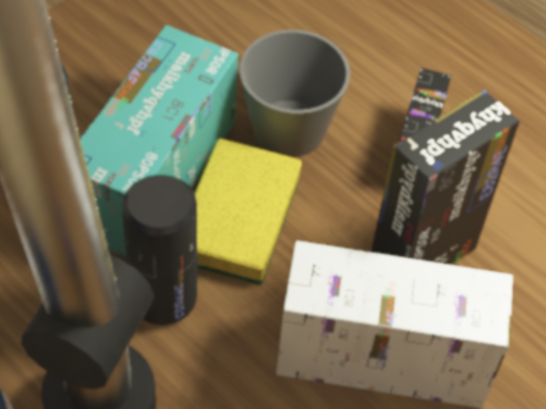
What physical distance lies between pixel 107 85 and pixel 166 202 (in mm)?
267

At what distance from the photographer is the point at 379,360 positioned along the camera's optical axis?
88.4cm

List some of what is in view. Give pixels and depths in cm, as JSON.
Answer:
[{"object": "cup", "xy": [293, 84], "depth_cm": 106.8}, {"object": "can", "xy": [163, 244], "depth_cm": 84.9}, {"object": "sponge", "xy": [242, 209], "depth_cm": 98.2}]

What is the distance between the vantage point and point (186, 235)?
0.855 m

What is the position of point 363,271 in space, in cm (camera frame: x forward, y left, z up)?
(86.8, -6.5, -4.8)

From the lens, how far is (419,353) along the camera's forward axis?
86.6 cm

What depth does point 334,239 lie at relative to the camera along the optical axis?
1.002 metres

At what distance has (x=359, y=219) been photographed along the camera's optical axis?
1015 mm

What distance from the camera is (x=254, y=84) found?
1.042 m

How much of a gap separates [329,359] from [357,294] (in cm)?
6.5

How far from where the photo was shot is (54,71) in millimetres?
599

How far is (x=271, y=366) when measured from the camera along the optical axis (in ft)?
3.054

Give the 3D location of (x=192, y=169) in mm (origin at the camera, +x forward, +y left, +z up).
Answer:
(1003, 67, 29)

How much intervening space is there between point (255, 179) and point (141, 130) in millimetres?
112

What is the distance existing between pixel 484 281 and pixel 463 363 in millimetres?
61
